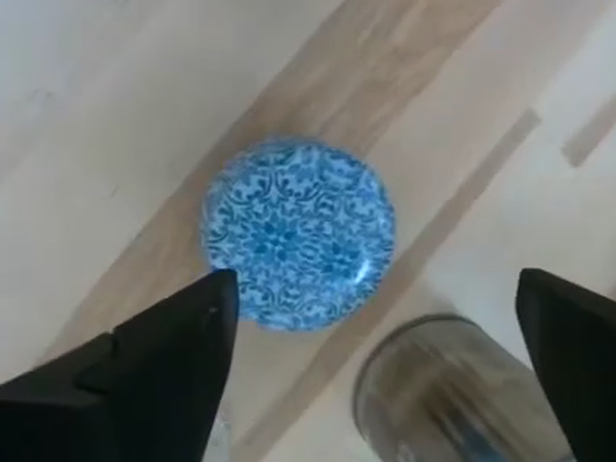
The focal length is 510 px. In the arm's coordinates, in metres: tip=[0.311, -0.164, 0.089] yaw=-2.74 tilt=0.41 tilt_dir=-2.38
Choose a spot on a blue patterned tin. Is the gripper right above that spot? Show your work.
Blue patterned tin: pixel (298, 236)
Where the gripper would land: (299, 232)
Offset right in the picture ≈ 0.000 m
Offset up in the picture ≈ -0.001 m
Picture right, in the arm's axes = (cos(yaw), sin(yaw)) = (cos(-2.74), sin(-2.74)) = (-0.920, -0.391)
Picture up, in the arm's axes = (-sin(yaw), cos(yaw)) = (0.391, -0.920)
Move = offset right × picture right + offset up × picture up = 0.000 × (-0.920, -0.391) + (-0.001) × (0.391, -0.920) = (0.000, 0.001) m
New position = tip + move = (0.311, -0.164) + (0.000, 0.001) = (0.311, -0.163) m
Length of the move = √(0.000² + 0.001²) = 0.001 m
Lined up (within 0.02 m)? 0.001 < 0.02, so yes
